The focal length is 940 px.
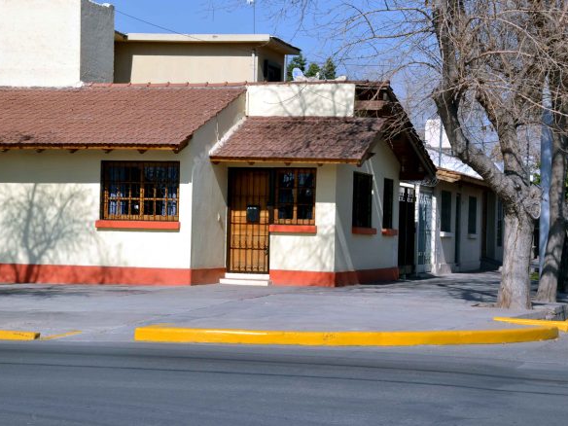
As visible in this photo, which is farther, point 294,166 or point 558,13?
point 294,166

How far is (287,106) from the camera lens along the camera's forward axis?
20.8 metres

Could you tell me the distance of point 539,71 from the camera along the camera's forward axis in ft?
46.4

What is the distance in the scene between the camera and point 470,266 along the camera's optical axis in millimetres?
31199

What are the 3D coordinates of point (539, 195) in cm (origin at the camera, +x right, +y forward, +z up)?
(390, 1441, 28)

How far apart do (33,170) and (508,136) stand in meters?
10.2

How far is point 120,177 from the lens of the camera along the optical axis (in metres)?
19.3

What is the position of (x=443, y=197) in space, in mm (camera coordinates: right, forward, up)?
(4797, 28376, 455)

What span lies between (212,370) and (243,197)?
36.4 feet

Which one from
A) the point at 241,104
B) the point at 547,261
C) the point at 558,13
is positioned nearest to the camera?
the point at 558,13

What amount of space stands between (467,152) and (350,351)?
4186 mm

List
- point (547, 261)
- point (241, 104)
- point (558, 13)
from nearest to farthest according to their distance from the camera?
point (558, 13) → point (547, 261) → point (241, 104)

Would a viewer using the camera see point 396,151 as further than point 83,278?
Yes

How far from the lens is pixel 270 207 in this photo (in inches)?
783

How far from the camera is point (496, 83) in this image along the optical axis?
13.8m

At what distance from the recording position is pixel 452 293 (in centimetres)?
1922

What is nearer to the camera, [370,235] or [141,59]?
[370,235]

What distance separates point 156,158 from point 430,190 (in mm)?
10677

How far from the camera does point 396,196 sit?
934 inches

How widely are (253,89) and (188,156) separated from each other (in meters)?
2.99

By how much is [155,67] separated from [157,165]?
9141 mm

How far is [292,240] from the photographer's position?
64.4ft

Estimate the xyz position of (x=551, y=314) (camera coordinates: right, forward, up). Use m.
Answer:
(4.22, 14.85, -1.60)
